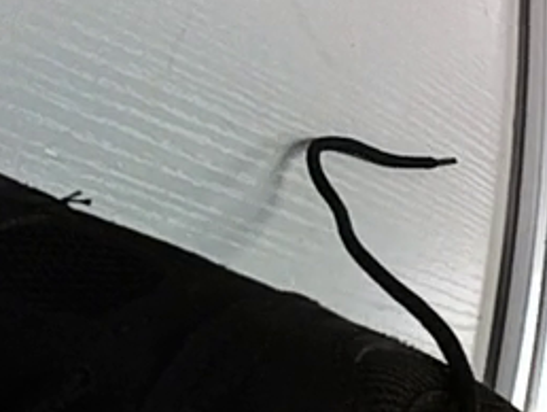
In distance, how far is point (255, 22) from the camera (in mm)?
229

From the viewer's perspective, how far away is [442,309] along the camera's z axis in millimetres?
270

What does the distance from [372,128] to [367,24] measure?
0.131 feet

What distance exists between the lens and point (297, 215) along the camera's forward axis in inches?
9.04

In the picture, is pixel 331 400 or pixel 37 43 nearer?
pixel 331 400

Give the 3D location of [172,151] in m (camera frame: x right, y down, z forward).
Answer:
(-0.029, -0.015, 0.203)

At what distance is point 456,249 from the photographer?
28.0 cm

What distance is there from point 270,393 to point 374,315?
158 millimetres

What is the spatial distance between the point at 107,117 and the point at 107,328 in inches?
4.27

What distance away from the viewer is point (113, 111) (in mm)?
193

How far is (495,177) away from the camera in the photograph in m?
0.30

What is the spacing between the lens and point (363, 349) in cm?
10.9

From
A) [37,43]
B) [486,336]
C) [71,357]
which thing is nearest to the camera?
[71,357]

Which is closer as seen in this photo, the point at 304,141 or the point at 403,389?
the point at 403,389

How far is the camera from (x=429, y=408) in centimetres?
12.0

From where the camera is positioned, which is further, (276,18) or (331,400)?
(276,18)

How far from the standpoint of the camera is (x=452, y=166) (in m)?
0.28

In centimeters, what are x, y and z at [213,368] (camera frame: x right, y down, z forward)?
(-0.8, 2.1, 9.3)

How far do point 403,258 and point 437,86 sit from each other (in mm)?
74

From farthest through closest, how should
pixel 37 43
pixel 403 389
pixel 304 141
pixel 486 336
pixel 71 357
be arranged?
pixel 486 336
pixel 304 141
pixel 37 43
pixel 403 389
pixel 71 357

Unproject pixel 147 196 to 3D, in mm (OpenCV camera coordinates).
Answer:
(-35, -3, 196)
